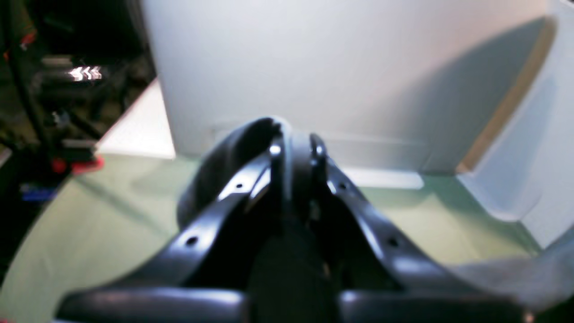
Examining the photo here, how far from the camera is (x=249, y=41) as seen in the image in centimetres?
45.7

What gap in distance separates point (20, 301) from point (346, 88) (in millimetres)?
662

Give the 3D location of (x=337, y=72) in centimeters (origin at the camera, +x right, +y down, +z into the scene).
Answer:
(9.5, -19.0, 50.1)

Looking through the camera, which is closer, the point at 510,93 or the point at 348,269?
the point at 348,269

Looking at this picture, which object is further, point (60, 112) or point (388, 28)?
point (60, 112)

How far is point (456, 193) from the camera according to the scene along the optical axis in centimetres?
62.0

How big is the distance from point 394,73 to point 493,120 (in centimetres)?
29.4

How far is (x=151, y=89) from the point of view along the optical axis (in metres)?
0.952

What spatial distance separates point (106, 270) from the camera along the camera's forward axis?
15.70 inches

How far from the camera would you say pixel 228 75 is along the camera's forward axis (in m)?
0.496

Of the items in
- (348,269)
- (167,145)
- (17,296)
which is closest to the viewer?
(348,269)

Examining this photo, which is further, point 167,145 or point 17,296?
point 167,145

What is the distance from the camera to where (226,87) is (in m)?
0.513

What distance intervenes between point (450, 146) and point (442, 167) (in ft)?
0.222

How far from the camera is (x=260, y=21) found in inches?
17.20

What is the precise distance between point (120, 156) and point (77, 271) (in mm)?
314

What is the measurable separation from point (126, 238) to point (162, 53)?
1.166ft

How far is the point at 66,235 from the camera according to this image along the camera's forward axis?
0.441m

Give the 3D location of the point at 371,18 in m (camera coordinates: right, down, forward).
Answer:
(0.146, -0.266, 0.442)

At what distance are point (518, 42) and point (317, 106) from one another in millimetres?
415

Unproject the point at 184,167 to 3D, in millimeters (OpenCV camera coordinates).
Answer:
(-267, 9, 609)

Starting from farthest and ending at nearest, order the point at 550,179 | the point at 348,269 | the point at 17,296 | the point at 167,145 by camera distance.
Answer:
the point at 167,145 → the point at 550,179 → the point at 17,296 → the point at 348,269

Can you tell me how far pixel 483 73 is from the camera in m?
0.512
